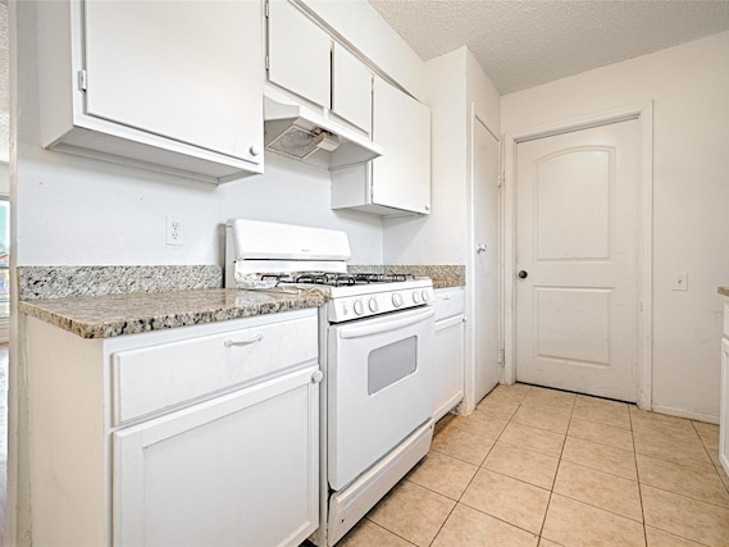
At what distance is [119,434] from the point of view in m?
0.71

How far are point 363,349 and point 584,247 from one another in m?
2.22

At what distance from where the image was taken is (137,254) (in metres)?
1.31

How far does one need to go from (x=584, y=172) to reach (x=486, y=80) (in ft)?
3.28

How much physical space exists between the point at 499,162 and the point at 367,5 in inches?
61.5

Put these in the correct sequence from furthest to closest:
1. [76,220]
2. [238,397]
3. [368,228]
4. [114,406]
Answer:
[368,228] → [76,220] → [238,397] → [114,406]

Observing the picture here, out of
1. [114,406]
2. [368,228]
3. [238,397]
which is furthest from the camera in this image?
[368,228]

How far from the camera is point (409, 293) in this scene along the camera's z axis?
156 centimetres

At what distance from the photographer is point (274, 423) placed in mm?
1035

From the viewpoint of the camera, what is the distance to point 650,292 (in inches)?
95.4

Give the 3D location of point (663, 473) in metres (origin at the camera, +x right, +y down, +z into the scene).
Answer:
(1.39, 0.93, 1.70)

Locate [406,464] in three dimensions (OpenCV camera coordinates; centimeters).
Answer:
(18, 84, 158)

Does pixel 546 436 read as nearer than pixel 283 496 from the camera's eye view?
No

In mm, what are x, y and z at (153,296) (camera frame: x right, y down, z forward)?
(-710, 77, 1192)

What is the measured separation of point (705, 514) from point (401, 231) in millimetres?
2008

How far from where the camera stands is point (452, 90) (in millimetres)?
2389

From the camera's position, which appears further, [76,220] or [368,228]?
[368,228]

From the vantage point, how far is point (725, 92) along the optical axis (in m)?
2.21

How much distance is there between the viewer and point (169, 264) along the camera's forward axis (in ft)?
4.61

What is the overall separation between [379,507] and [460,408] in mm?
1075

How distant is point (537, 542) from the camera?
1268 millimetres

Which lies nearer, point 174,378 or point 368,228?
point 174,378

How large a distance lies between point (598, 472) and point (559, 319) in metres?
1.31
